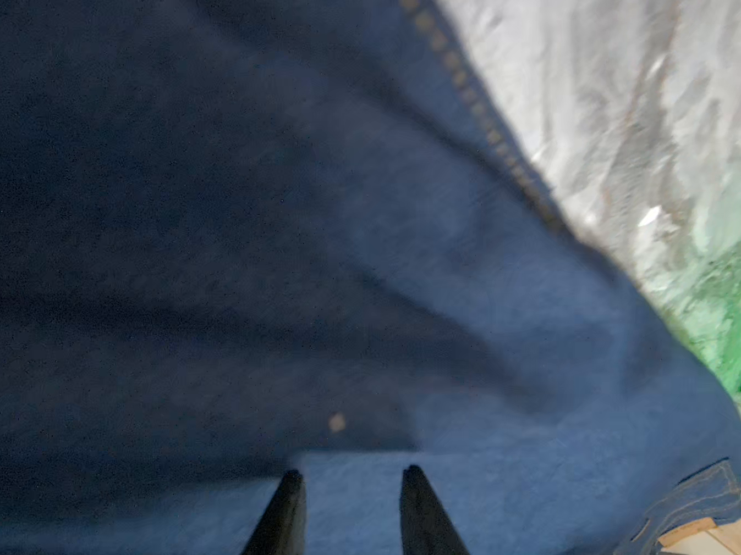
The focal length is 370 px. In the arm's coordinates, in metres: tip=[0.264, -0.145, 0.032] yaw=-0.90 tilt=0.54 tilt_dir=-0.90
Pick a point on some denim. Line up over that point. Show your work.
Denim: at (199, 223)
Where the gripper would land: (330, 445)
Offset right in the image ≈ -0.024 m
Offset up in the image ≈ 0.065 m
Image right, in the arm's axes = (cos(yaw), sin(yaw)) = (cos(-0.90), sin(-0.90)) = (0.622, -0.783)
Image up, in the arm's axes = (-sin(yaw), cos(yaw)) = (0.783, 0.622)
Move = offset right * image right + offset up * image up = -0.024 * (0.622, -0.783) + 0.065 * (0.783, 0.622) = (0.036, 0.059) m
Goal = tip + move = (0.264, -0.145) + (0.036, 0.059) = (0.300, -0.086) m
Length of the move = sqrt(0.036^2 + 0.059^2) = 0.069 m
Lined up already (within 0.02 m)? 0.069 >= 0.02, so no
